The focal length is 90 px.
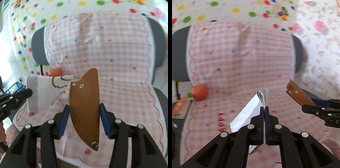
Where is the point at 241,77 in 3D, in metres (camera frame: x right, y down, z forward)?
(-0.068, -0.033, 0.410)

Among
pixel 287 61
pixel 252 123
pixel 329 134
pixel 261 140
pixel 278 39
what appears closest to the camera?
pixel 261 140

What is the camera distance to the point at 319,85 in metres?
0.571

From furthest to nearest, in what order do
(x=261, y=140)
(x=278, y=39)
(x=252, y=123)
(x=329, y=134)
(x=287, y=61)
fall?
(x=287, y=61), (x=278, y=39), (x=329, y=134), (x=252, y=123), (x=261, y=140)

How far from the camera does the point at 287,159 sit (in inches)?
1.38

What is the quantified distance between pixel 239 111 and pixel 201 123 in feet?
0.474

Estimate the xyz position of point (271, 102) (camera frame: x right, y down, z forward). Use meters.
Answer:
(0.065, 0.079, 0.354)

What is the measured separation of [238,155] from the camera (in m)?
0.042

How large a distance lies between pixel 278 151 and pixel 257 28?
0.502 m

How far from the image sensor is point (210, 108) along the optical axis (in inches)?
11.25

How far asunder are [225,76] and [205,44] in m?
0.180

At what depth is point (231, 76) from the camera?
379 mm

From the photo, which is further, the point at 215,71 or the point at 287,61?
the point at 287,61

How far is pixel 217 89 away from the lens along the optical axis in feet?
1.274

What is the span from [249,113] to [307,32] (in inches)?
32.16

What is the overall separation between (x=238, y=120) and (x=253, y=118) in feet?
0.229

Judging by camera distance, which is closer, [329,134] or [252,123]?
[252,123]

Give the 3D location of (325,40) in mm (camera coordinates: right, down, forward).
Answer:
(532, -358, 447)

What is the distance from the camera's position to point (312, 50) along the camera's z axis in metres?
0.576

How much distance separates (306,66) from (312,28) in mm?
366

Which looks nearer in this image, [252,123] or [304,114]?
[252,123]

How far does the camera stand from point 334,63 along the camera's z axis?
428 millimetres

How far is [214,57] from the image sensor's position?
1.055 feet
